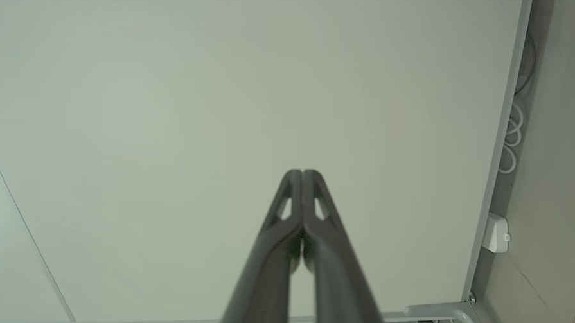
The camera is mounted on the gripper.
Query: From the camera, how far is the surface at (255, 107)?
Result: About 26.1 in from the camera.
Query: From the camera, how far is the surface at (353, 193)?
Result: About 29.2 in from the camera.
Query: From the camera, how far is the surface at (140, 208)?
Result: About 30.7 in from the camera.
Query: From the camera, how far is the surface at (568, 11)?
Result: About 21.1 in from the camera.
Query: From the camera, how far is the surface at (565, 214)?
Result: About 22.8 in from the camera.
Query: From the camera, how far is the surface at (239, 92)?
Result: About 25.6 in from the camera.
